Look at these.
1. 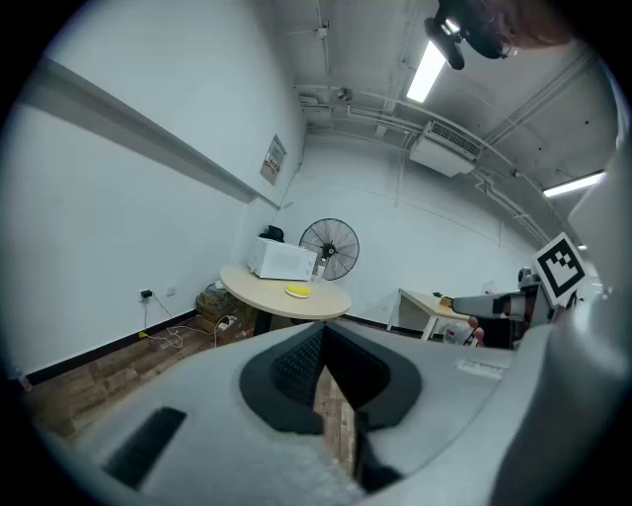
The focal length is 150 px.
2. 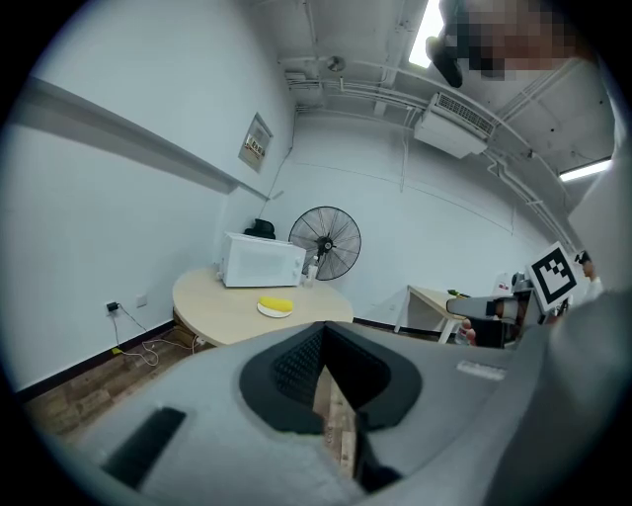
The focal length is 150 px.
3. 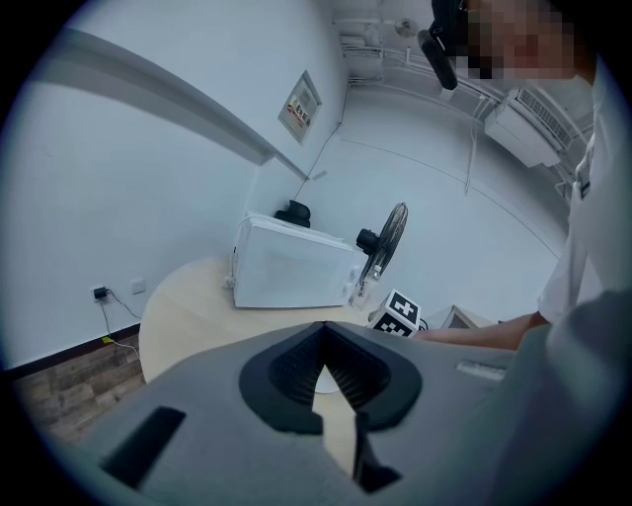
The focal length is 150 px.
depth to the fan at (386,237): 3.8 feet
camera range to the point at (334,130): 5.3 feet
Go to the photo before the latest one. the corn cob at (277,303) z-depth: 2.0 feet
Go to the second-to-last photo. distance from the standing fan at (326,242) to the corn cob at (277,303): 3.3 feet
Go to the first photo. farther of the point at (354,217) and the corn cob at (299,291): the point at (354,217)
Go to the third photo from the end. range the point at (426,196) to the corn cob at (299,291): 8.7 feet
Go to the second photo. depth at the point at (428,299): 4.6 feet
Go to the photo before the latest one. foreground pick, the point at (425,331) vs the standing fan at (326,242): the standing fan at (326,242)
